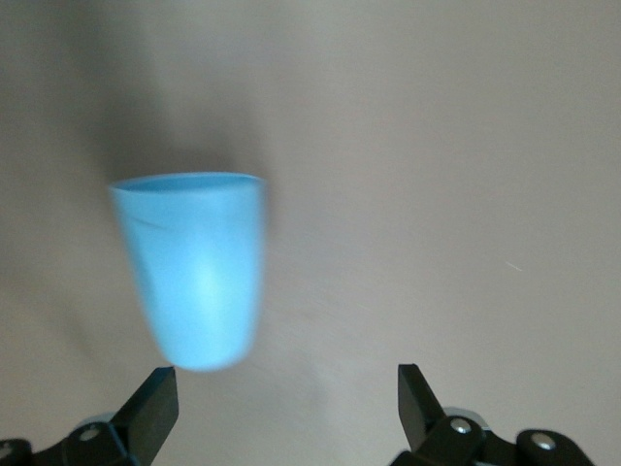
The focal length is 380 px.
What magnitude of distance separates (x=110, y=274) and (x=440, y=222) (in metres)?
0.248

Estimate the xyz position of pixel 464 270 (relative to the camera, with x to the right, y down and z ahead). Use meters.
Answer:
(0.126, 0.030, 0.312)

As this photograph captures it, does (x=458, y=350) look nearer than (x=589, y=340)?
Yes

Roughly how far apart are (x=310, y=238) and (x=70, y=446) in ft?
0.658

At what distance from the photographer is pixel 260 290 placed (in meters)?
0.277

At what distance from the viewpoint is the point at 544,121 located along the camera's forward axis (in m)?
0.299

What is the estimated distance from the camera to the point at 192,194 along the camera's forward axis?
19.2cm

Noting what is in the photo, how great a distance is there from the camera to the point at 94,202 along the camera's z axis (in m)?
0.246

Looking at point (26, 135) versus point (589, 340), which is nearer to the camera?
point (26, 135)

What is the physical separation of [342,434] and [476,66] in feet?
1.017

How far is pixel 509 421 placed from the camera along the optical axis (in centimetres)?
34.9

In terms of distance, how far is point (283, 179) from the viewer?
270 millimetres

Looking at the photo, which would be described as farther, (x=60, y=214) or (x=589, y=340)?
(x=589, y=340)

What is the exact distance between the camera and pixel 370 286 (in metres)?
0.297

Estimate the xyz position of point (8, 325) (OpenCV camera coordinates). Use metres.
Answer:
(-0.201, 0.060, 0.245)

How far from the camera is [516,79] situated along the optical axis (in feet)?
0.943

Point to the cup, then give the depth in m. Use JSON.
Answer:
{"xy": [194, 291], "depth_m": 0.206}

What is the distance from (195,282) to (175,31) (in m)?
0.161
